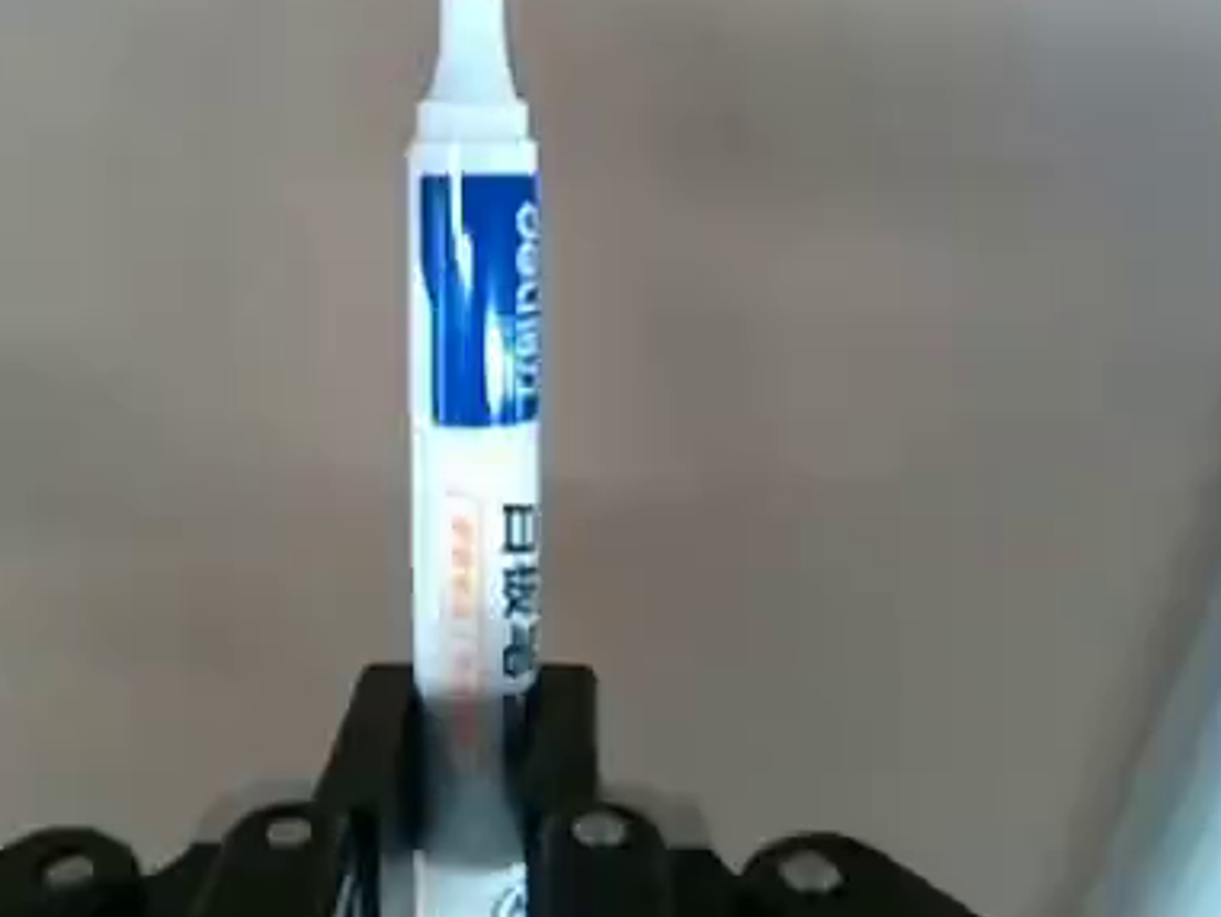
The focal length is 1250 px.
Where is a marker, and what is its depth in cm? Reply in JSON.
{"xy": [472, 213], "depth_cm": 13.1}
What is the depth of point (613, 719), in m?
0.262
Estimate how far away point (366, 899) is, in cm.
11.7
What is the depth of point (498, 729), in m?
0.139
